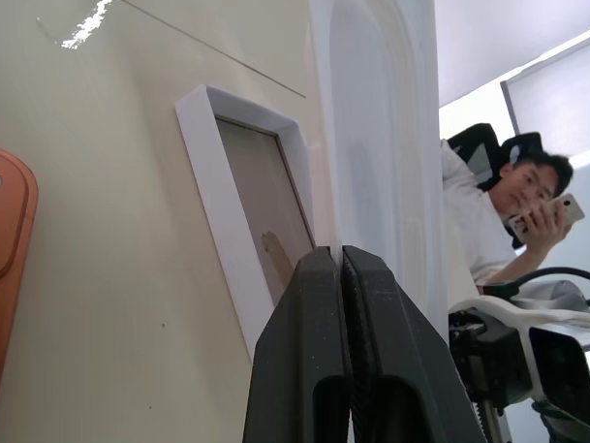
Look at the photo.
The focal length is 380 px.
How far away from the viewer does the surface at (409, 328) sit?
Options: 128 mm | 65 mm | 33 mm
65 mm
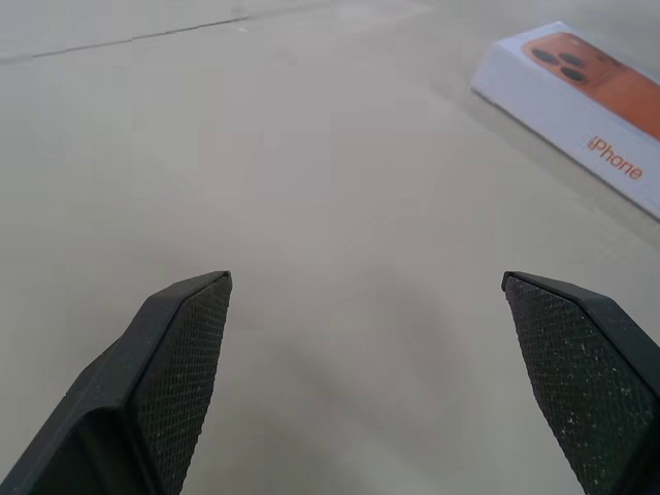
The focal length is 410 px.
How far away from the viewer does the surface at (505, 137) sit?
Options: 28 mm | 235 mm | 116 mm | 58 mm
235 mm
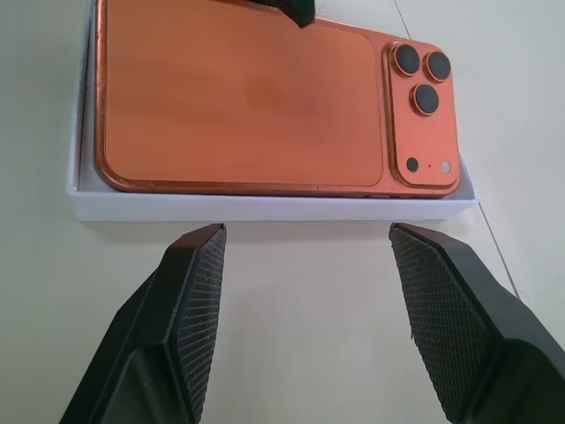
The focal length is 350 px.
How far away from the viewer does the flat orange phone @ (248, 102) sit?
Options: 138 mm | 290 mm
138 mm
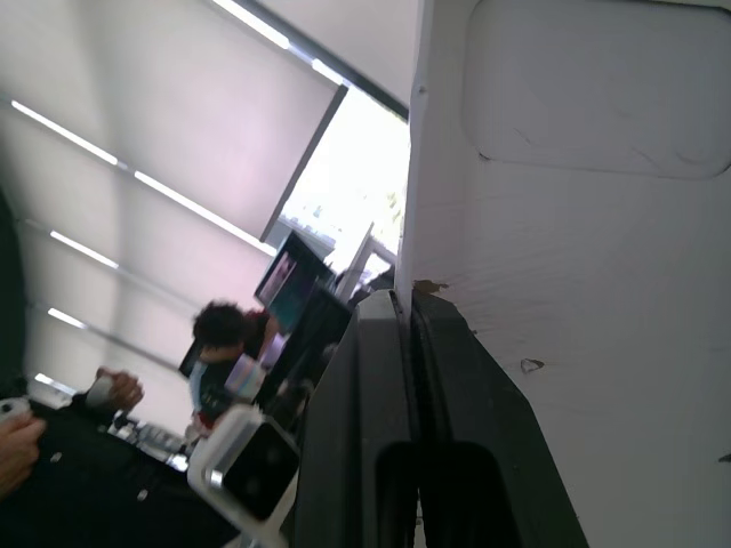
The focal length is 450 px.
How far away from the viewer does the surface at (597, 95) sit?
Options: 124 mm | 79 mm
124 mm
